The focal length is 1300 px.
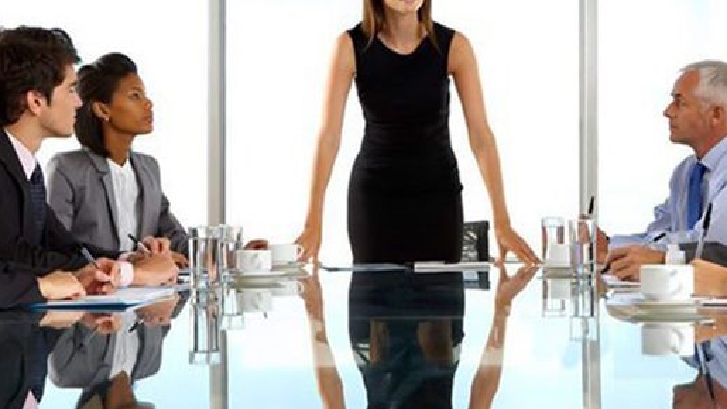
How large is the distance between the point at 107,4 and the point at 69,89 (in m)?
3.39

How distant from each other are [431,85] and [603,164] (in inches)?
108

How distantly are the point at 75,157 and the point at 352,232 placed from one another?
897mm

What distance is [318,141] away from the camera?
12.9 ft

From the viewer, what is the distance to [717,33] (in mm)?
6428

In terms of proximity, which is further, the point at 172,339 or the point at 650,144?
the point at 650,144

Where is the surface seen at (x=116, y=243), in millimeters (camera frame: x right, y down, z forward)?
(-764, 120, 4058)

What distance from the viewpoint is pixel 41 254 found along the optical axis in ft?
10.4

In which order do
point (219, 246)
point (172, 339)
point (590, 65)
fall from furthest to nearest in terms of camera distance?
1. point (590, 65)
2. point (219, 246)
3. point (172, 339)

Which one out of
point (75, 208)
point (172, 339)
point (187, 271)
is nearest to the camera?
point (172, 339)

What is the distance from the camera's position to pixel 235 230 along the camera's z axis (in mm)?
2926

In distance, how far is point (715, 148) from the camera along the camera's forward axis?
390cm

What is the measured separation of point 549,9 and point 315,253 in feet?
10.9

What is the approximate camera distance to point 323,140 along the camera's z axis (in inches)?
155

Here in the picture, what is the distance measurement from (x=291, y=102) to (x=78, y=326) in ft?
16.1

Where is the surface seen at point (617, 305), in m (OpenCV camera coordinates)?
(0.45, 0.18, 2.27)

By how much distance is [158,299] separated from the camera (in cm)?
250

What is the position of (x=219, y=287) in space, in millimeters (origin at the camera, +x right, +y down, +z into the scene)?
(-293, 168, 2664)

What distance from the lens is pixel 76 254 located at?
11.5ft

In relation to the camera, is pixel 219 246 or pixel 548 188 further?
pixel 548 188

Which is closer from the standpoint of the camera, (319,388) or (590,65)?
(319,388)

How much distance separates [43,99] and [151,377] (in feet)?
7.55

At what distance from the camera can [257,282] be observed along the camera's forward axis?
117 inches
